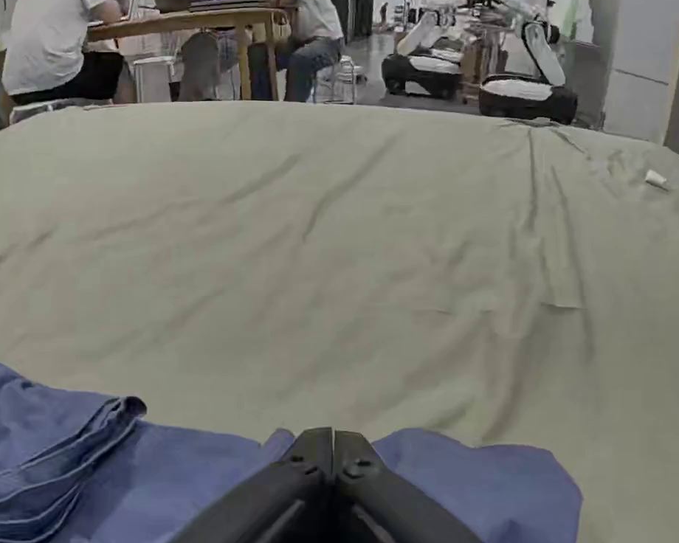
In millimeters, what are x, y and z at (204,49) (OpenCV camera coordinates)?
(-809, -1313, 2181)

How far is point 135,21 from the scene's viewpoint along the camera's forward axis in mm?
1580

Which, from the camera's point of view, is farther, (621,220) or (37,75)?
(37,75)

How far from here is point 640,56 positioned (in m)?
2.194

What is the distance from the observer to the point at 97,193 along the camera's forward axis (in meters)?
0.552

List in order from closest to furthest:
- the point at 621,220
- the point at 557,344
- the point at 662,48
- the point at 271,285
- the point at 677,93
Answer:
the point at 557,344 < the point at 271,285 < the point at 621,220 < the point at 677,93 < the point at 662,48

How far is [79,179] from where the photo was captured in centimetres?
59.7

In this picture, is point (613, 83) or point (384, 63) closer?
point (613, 83)

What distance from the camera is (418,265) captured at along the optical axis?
0.416 m

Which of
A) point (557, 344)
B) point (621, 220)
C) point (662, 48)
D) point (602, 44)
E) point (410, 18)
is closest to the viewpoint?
point (557, 344)

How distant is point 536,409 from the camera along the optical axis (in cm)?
26.8

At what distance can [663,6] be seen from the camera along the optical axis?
6.348ft

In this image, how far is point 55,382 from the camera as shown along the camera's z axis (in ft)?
0.878

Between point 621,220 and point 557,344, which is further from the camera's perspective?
point 621,220

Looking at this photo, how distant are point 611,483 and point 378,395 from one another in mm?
171

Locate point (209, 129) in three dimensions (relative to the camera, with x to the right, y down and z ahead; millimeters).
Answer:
(-277, -299, 828)

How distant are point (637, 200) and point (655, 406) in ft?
1.538

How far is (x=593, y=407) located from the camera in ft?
0.866

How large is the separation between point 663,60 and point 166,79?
3.546m

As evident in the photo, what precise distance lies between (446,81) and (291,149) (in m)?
3.136

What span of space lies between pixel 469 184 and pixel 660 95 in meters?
2.947

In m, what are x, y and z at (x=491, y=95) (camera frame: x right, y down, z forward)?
(1.053, -1.208, 2.614)

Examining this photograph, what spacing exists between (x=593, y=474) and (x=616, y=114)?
3.186m
